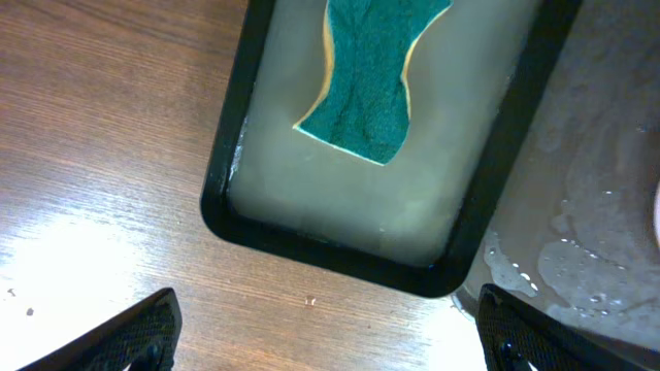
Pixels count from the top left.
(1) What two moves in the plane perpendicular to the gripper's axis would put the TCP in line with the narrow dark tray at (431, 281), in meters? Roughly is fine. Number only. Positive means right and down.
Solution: 0.07, 0.10
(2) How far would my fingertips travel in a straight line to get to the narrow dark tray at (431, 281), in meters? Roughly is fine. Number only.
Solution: 0.17
